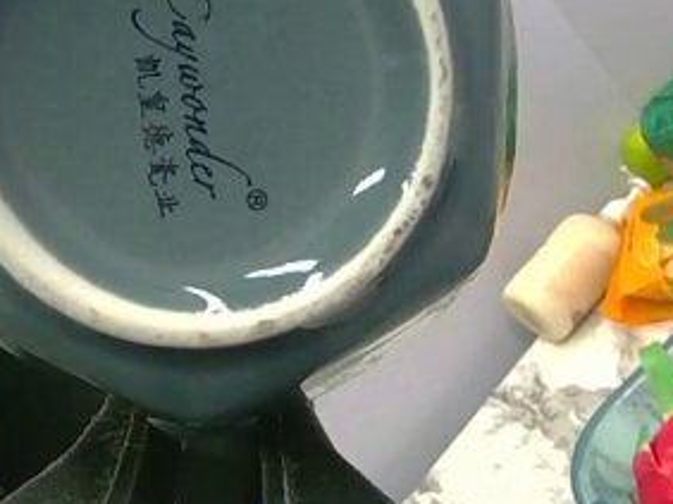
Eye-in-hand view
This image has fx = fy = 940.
point x=313, y=371 camera range (millimetres): 91
closer to camera (point x=187, y=278 vs point x=531, y=280): point x=187, y=278
point x=165, y=314 depth estimate (millimetres): 85
point x=118, y=290 observed depth (millimetres): 85
